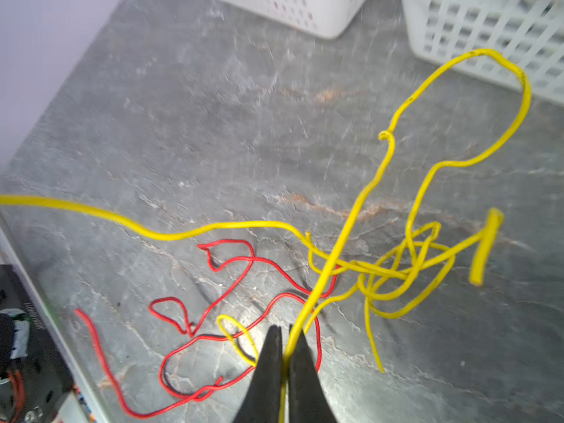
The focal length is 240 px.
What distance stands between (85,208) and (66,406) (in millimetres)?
191

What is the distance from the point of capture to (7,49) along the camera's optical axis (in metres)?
0.349

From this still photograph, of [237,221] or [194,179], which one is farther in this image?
[194,179]

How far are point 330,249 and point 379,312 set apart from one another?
54 millimetres

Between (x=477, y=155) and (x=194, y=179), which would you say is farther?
(x=194, y=179)

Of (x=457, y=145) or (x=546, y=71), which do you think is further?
(x=457, y=145)

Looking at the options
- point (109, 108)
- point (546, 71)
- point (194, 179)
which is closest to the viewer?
point (546, 71)

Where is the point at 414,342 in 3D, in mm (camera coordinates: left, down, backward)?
(-89, 83, -163)

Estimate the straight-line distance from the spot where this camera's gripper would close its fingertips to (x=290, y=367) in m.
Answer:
0.027

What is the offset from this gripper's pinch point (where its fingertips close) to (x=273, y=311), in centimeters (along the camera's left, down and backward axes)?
(0.7, 2.9, -10.0)

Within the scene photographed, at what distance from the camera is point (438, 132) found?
0.609 feet

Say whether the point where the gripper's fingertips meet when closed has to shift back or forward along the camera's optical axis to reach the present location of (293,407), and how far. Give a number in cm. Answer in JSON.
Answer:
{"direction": "back", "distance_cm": 3.8}

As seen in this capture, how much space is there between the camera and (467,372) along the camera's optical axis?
0.496 ft

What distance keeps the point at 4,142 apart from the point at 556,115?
27.28 inches

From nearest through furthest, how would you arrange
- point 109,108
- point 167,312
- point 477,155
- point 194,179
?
1. point 477,155
2. point 167,312
3. point 194,179
4. point 109,108

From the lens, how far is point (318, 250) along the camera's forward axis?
0.631 ft

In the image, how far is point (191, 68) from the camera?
0.293 m

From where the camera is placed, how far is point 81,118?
0.343 metres

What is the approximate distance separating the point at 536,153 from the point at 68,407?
1.476ft

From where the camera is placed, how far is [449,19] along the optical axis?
0.462ft

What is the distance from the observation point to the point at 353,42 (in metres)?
0.227

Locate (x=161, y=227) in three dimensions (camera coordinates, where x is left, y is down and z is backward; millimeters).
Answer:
(127, 15, -252)

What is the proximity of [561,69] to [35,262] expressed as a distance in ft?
1.703

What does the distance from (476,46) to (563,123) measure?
83 millimetres

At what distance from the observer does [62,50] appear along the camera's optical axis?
0.391 metres

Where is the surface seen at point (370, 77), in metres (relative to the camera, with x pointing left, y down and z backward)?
(-0.081, -0.116, -0.214)

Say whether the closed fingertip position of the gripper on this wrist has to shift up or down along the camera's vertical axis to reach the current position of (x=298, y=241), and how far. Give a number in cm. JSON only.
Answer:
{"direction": "up", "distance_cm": 2.3}
